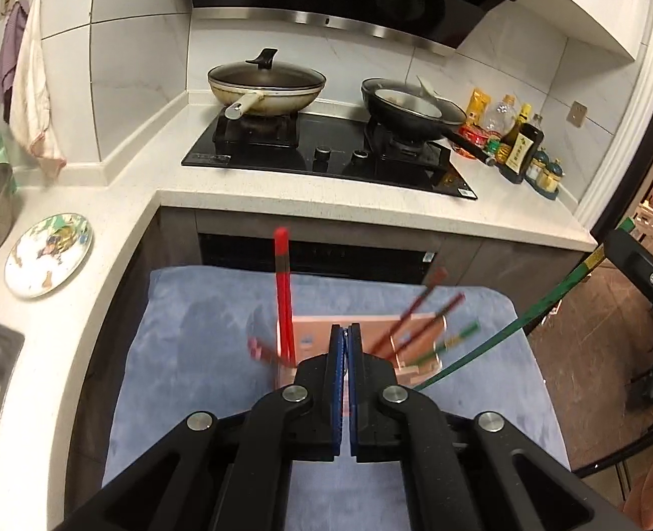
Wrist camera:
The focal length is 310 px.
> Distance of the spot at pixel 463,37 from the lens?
72.5 cm
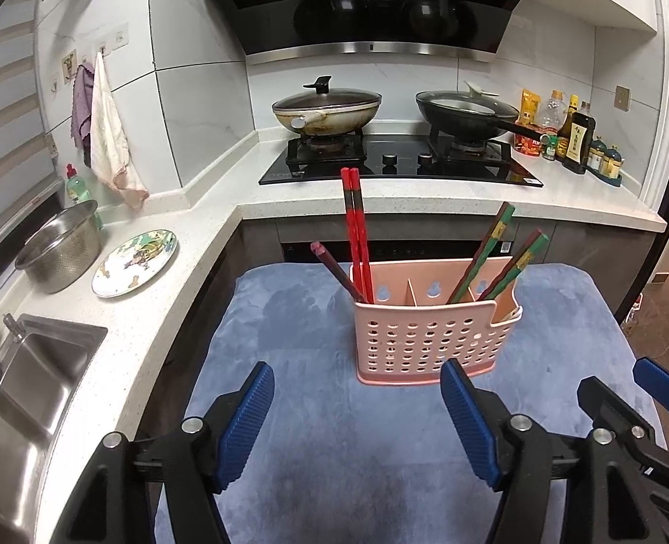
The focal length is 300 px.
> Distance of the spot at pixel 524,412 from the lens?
29.0 cm
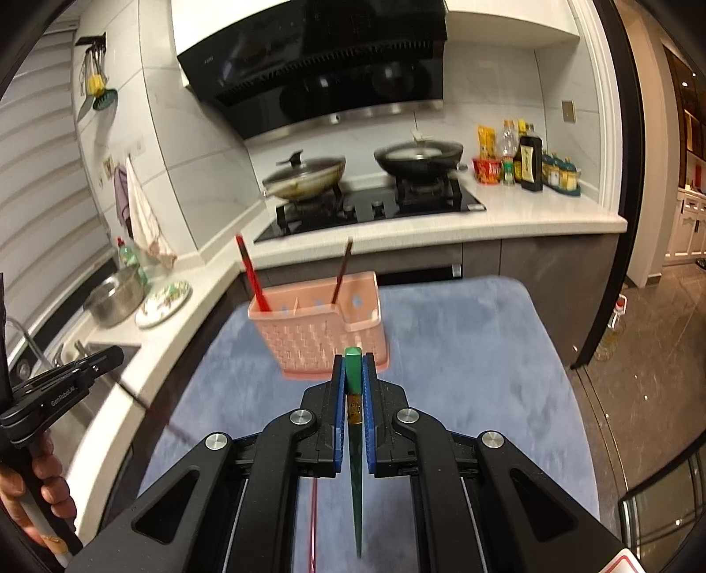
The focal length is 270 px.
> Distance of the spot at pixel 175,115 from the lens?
62.1 cm
